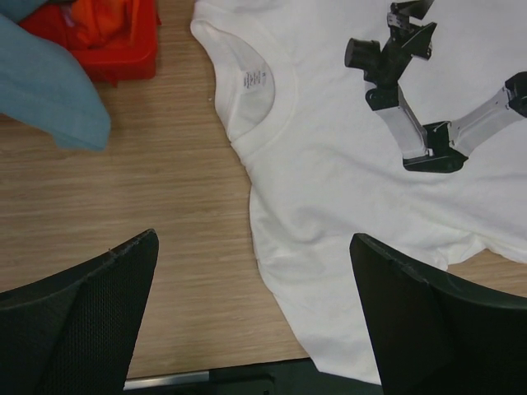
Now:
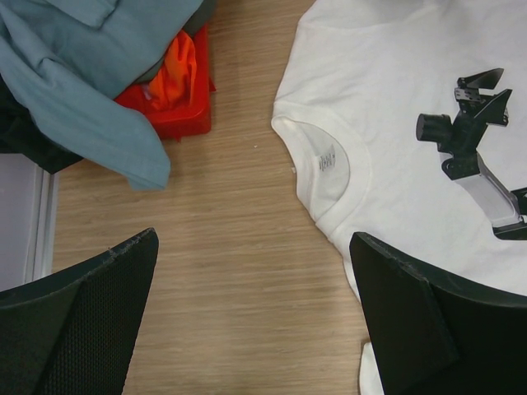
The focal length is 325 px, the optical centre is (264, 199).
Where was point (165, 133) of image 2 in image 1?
[99, 77]
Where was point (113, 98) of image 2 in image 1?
[19, 21]
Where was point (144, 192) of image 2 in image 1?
[72, 148]
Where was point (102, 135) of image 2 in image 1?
[12, 78]
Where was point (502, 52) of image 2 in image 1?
out of view
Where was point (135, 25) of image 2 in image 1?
out of view
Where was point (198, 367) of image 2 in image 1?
[149, 340]
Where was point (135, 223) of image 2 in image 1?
[63, 185]
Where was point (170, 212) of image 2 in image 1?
[107, 173]
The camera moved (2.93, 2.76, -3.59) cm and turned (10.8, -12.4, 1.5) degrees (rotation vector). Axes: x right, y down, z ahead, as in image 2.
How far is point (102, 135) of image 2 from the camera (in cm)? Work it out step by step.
Match in image 1: (12, 78)
Lens distortion: small
Without the rotation = (12, 78) rotated by (-10.8, 12.4, -1.5) degrees = (116, 159)
Parallax in y = 159 - 135 = 24 px
Pixels from centre = 159 - 199 = -40 px
Depth = (focal length * move down - pixels from centre * move ahead) / parallax = (325 * 2.76 - (-40) * (-3.59)) / 24 = (897 - 143.6) / 24 = 753.4 / 24 = 31.4 cm
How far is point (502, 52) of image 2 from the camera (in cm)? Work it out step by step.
Match in image 1: out of view, so can't triangulate
Estimated depth ≈ 39.9 cm
